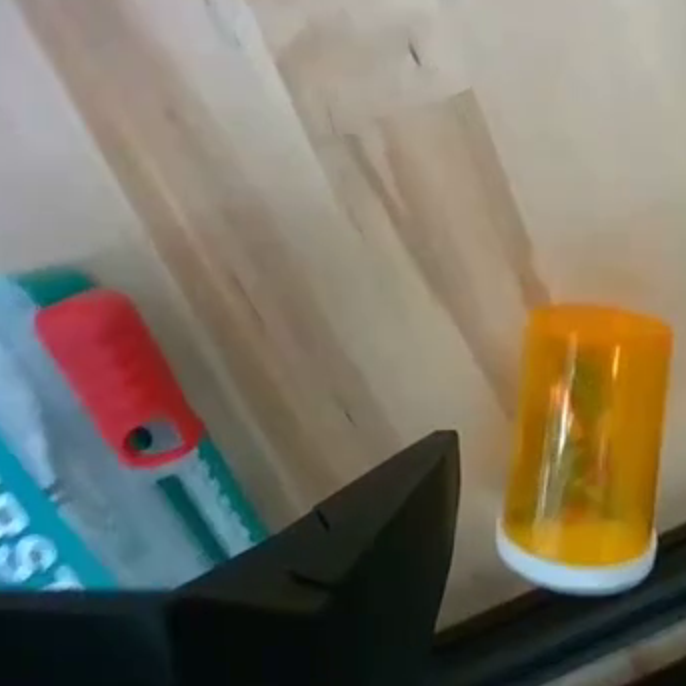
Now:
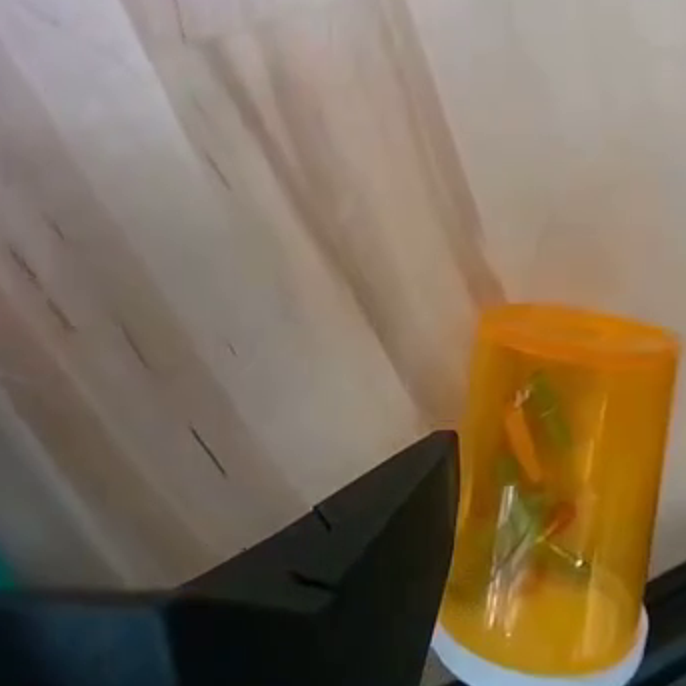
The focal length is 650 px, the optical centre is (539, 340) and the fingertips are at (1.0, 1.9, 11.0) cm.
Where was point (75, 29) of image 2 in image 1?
[273, 133]
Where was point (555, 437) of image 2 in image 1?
[590, 405]
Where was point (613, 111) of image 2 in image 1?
[632, 163]
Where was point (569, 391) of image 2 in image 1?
[598, 371]
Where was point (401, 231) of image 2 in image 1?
[475, 255]
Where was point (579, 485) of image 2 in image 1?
[605, 443]
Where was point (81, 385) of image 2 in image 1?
[269, 363]
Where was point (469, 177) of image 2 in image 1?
[523, 216]
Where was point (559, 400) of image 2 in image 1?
[592, 377]
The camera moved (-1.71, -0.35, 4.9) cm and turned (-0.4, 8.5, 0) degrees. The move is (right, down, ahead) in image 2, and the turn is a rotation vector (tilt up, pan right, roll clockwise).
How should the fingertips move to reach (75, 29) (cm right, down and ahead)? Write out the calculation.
Match in image 1: (273, 133)
Lens distortion: small
Corrected for the turn = (273, 133) rotated by (0.4, -8.5, 0) degrees = (151, 112)
Shift in y = 112 - 29 = 83 px
Pixels from centre = 112 - 340 = -228 px
Depth = (focal length * move down - pixels from centre * move ahead) / shift = (650 * (-0.35) - (-228) * 4.9) / 83 = (-227.5 - (-1117.2)) / 83 = 889.7 / 83 = 10.7 cm
Right of the camera: about -7.7 cm
Down from the camera: about -5.3 cm
From the fingertips = (right, down, depth) - fingertips = (-7.7, -5.3, 10.7) - (1.0, 1.9, 11.0) = (-8.7, -7.2, -0.3) cm
Between the fingers? no
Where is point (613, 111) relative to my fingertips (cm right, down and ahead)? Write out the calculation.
Match in image 1: (632, 163)
Lens distortion: small
Corrected for the turn = (632, 163) rotated by (0.4, -8.5, 0) degrees = (535, 160)
Shift in x = 535 - 613 = -78 px
Pixels from centre = 535 - 539 = -4 px
Depth = (focal length * move right - pixels from centre * move ahead) / shift = (650 * (-1.71) - (-4) * 4.9) / (-78) = (-1111.5 - (-19.6)) / (-78) = -1091.9 / (-78) = 14.0 cm
Right of the camera = (x - centre x) * depth / focal length = (613 - 539) * 14.0 / 650 = 1.6 cm
Down from the camera = (y - centre y) * depth / focal length = (111 - 340) * 14.0 / 650 = -4.9 cm
From the fingertips = (right, down, depth) - fingertips = (1.6, -4.9, 14.0) - (1.0, 1.9, 11.0) = (0.6, -6.8, 3.0) cm
Between the fingers? no
